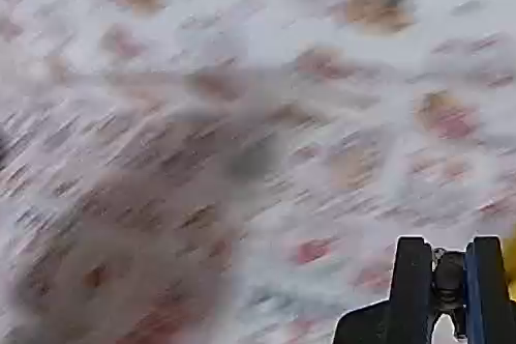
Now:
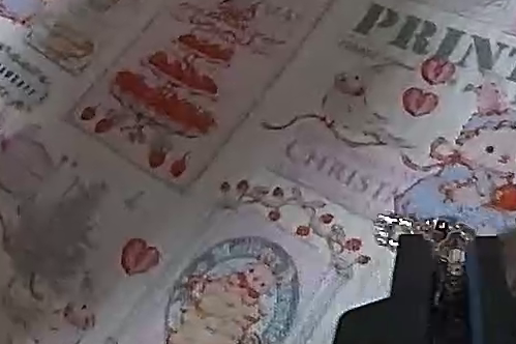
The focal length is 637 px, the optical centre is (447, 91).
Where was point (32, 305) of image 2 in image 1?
out of view
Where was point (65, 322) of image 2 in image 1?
out of view
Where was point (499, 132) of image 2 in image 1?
out of view
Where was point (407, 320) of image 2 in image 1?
on the gripper
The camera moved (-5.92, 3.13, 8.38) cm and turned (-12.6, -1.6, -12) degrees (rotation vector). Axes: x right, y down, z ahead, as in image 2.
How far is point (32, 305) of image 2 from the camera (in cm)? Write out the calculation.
In image 1: out of view, so can't triangulate
Depth: about 12.3 cm
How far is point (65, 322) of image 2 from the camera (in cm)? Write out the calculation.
In image 1: out of view, so can't triangulate
Depth: about 12.1 cm
